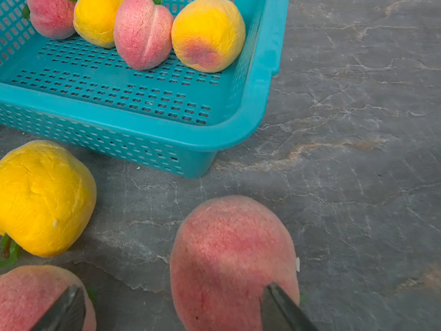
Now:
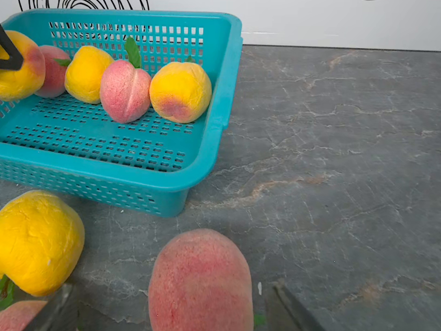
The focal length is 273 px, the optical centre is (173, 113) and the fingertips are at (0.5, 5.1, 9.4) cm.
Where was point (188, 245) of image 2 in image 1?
[222, 216]
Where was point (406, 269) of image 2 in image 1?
out of view
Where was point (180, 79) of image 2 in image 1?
[210, 19]
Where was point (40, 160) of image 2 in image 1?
[47, 106]
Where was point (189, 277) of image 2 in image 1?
[224, 255]
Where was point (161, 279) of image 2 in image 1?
[187, 254]
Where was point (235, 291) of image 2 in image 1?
[281, 275]
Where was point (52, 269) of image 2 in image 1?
[59, 231]
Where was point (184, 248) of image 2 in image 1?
[218, 220]
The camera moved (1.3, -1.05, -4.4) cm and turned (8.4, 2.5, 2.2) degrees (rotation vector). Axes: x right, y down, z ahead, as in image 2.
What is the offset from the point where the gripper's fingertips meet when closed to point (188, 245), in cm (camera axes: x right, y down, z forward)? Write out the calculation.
Match in image 1: (222, 216)
Lens distortion: small
With the camera's turn undone = (222, 216) rotated by (-8.4, -2.5, -2.2) degrees = (218, 262)
Parallax in x = 218 − 188 = 30 px
Pixels from centre = 218 − 173 = 45 px
Depth = (focal length × move right − pixels from centre × move ahead) ÷ parallax = (273 × 1.3 − 45 × (-4.4)) ÷ 30 = (354.9 − (-198)) ÷ 30 = 552.9 ÷ 30 = 18.4 cm
Right of the camera ≈ 1.0 cm
Down from the camera ≈ 8.3 cm
Offset = (right, down, depth) − fingertips = (1.0, 8.3, 18.4) − (0.5, 5.1, 9.4) = (0.5, 3.2, 9.0) cm
Between the fingers? no
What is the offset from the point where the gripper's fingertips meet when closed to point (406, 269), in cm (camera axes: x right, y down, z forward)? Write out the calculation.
Match in image 1: out of view, so can't triangulate
Estimated depth ≈ 22.4 cm
Right of the camera ≈ 19.3 cm
Down from the camera ≈ 12.0 cm
Offset = (right, down, depth) − fingertips = (19.3, 12.0, 22.4) − (0.5, 5.1, 9.4) = (18.8, 6.9, 13.0) cm
Between the fingers? no
